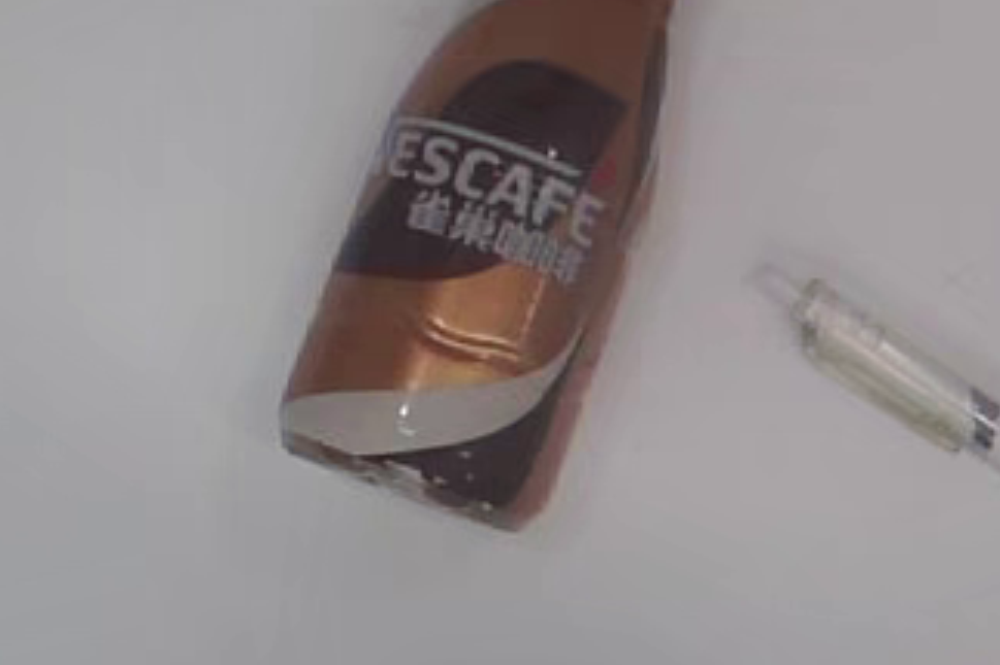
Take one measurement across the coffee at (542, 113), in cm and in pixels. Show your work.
True size ~ 5.1 cm
Endpoints: (420, 68), (655, 155)
Size in the image = sqrt((655 - 420)**2 + (155 - 68)**2) = 251 px
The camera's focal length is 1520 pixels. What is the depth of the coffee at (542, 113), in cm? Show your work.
Depth = focal length * true size / size in the image = 1520 * 5.1 / 251 = 30.9 cm
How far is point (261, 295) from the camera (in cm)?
35.0
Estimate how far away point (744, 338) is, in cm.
35.1
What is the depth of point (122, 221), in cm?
35.0
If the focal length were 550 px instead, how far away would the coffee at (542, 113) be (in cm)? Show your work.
Depth = focal length * true size / size in the image = 550 * 5.1 / 251 = 11.2 cm
